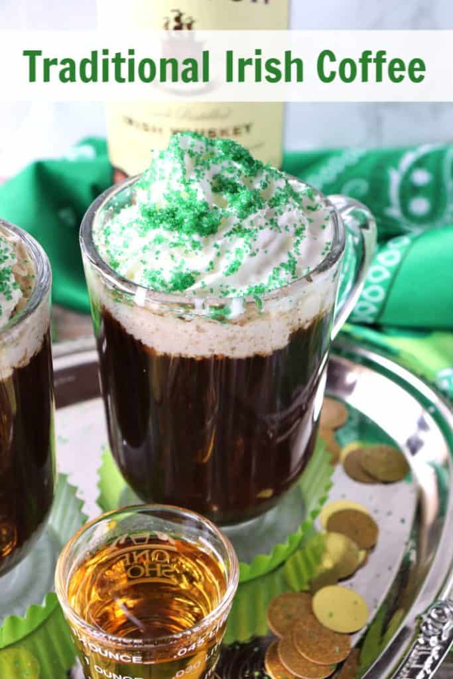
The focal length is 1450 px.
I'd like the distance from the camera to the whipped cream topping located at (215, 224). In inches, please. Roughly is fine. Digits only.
18
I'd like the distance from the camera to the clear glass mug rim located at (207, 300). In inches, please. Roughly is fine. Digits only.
17
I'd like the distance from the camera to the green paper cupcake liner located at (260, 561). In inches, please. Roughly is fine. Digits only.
20
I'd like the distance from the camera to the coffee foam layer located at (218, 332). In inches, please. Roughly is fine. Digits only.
18
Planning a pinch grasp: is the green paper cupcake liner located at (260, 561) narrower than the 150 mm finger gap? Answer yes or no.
Yes.
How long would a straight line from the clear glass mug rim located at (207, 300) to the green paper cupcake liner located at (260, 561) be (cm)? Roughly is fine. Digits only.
12
